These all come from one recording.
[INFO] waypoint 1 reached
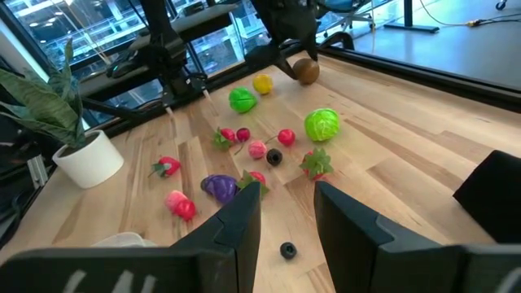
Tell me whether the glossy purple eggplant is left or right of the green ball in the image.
Left.
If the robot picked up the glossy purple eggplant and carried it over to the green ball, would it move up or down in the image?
Up.
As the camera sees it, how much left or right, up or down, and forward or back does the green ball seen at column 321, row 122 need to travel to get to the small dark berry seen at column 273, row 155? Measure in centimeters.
Left 6.4 centimetres / down 4.6 centimetres / forward 0.6 centimetres.
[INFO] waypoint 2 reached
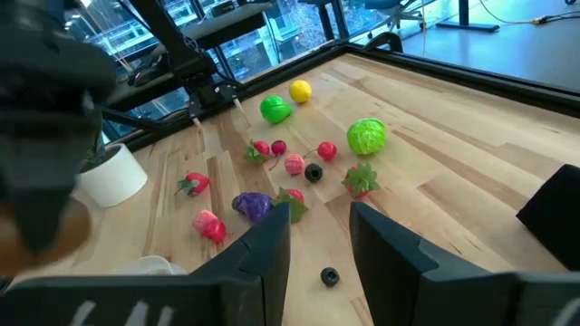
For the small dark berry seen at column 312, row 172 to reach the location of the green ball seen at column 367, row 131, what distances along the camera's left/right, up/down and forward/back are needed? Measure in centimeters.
Right 6.6 centimetres / up 5.0 centimetres / back 0.8 centimetres.
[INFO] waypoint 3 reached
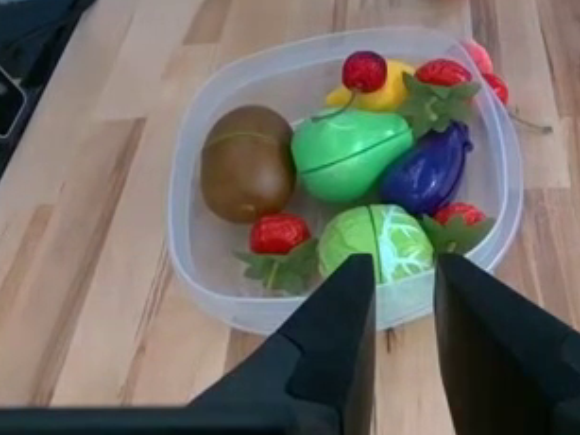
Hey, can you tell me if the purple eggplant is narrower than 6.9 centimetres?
Yes.
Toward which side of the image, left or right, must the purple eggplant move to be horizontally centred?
Left.
